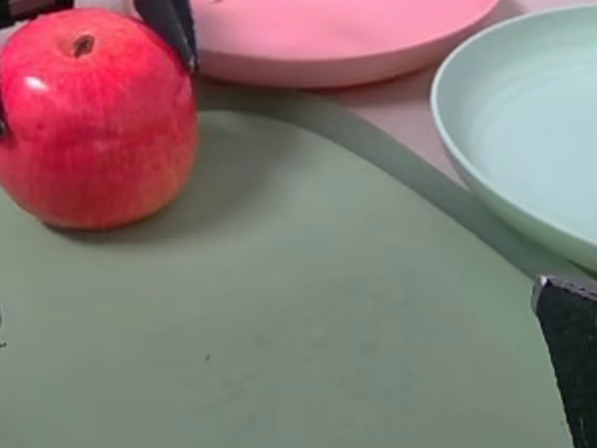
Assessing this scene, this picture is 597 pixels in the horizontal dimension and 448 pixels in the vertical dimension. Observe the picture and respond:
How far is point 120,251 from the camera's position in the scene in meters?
0.282

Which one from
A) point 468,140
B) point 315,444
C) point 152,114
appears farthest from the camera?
point 468,140

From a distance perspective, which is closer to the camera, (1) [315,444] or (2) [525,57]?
(1) [315,444]

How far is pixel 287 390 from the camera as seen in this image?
0.235m

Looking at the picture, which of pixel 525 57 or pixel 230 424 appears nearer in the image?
pixel 230 424

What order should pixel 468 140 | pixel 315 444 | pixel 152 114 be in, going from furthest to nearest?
pixel 468 140
pixel 152 114
pixel 315 444

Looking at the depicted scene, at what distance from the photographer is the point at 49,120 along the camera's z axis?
10.42 inches

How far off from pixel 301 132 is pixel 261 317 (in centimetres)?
11.0

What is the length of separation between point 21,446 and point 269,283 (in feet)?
0.323

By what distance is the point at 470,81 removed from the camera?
1.182 feet

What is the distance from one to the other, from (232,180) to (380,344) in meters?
0.099

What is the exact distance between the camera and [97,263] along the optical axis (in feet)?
0.906

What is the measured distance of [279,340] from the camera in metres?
0.251

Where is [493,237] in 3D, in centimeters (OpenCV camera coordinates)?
(6.7, 0.5, 29.0)

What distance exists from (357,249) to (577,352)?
7.43 inches

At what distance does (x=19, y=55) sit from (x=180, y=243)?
0.288 feet

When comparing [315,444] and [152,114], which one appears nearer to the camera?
[315,444]

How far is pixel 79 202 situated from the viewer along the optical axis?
0.918ft

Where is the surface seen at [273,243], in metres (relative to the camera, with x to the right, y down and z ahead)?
(-0.010, 0.007, 0.287)

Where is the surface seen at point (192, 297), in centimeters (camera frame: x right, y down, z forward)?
(-3.6, 2.5, 26.5)

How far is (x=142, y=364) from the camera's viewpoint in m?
0.241

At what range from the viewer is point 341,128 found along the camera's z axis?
13.72 inches

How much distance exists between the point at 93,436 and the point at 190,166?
122 mm
